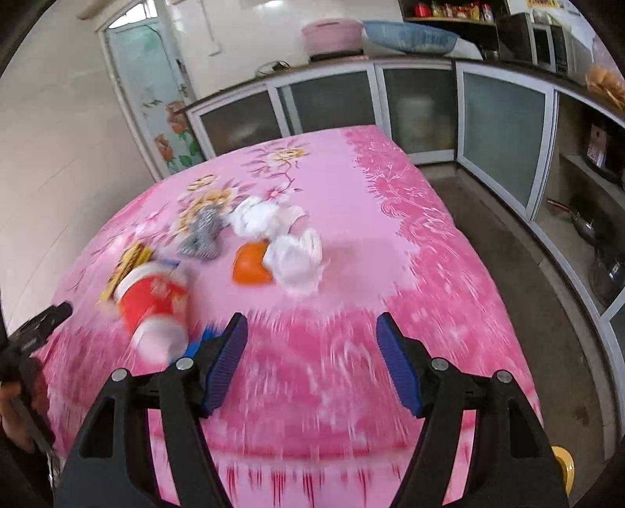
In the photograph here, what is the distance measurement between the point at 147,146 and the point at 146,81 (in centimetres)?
63.2

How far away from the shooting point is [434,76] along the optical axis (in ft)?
2.79

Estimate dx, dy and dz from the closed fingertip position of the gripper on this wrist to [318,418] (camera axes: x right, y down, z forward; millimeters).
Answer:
(3, 74, 5)

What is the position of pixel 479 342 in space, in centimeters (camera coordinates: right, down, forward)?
(12.8, 6.8, 14.2)

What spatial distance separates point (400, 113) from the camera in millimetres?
1013

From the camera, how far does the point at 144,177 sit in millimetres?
1560

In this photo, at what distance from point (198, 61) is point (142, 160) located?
3.079 feet

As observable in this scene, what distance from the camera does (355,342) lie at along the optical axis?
0.564ft

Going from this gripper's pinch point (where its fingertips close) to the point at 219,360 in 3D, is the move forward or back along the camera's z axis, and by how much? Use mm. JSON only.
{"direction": "back", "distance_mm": 51}

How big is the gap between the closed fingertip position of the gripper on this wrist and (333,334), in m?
0.06

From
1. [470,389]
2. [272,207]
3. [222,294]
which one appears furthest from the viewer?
[272,207]

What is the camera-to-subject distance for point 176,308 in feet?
0.63

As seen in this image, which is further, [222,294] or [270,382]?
[222,294]

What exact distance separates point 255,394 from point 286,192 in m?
0.29

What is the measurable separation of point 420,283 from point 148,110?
90.10 inches

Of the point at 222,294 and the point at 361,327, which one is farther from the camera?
the point at 222,294

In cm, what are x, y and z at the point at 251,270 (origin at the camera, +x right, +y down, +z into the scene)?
(-6.0, 1.7, 22.9)

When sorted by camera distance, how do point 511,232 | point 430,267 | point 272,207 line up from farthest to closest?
point 511,232, point 272,207, point 430,267

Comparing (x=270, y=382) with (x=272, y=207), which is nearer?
(x=270, y=382)

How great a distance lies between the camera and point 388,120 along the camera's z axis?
102.1 cm

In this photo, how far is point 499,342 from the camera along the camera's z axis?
0.455ft

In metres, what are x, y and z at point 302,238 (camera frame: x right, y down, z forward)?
(-0.008, -0.013, 0.200)

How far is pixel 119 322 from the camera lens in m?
0.23

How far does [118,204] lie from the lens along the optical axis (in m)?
1.29

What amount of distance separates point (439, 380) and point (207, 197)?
450mm

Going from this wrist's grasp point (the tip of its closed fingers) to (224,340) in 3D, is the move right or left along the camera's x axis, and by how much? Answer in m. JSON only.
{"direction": "left", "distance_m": 0.037}

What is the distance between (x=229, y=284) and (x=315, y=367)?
0.438ft
